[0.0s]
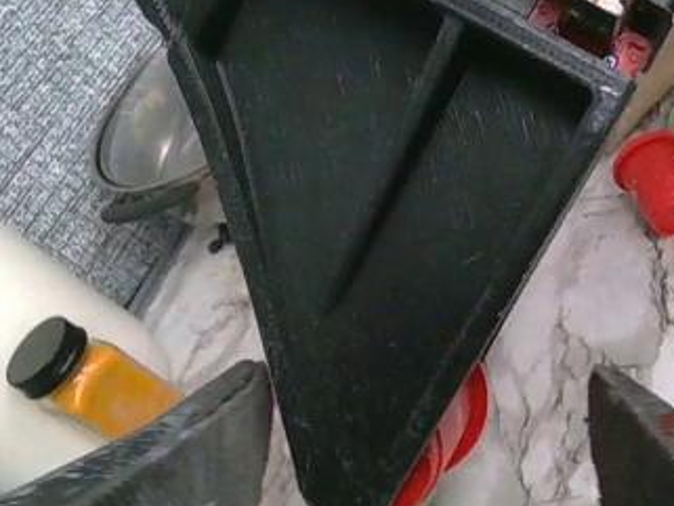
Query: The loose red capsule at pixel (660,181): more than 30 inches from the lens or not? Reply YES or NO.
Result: NO
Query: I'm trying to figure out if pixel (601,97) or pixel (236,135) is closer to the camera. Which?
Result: pixel (601,97)
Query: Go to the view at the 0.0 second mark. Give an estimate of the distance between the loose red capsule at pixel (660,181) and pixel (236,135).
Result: approx. 11.3 inches
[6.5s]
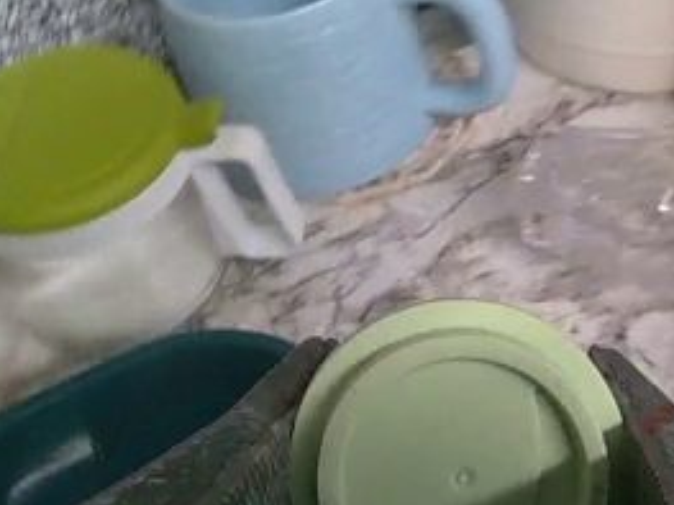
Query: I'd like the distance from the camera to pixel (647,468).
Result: approx. 3.7 inches
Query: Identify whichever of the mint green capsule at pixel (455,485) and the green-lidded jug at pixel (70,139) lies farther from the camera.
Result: the green-lidded jug
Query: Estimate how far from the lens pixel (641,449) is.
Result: approx. 3.9 inches
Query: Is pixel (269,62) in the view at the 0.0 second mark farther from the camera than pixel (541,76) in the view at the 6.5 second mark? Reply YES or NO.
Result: NO
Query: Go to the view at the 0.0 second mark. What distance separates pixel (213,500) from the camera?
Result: approx. 4.4 inches
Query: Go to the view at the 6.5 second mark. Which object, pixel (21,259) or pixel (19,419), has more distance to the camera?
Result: pixel (21,259)
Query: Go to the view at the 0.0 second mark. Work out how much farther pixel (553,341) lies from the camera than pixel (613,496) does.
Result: approx. 10.2 inches
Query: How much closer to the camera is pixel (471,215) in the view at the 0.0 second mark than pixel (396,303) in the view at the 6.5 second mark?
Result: 10.4 inches
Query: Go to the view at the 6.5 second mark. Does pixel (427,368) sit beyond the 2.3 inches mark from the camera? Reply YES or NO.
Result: YES
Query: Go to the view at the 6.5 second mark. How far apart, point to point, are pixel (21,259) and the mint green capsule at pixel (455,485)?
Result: approx. 10.2 inches
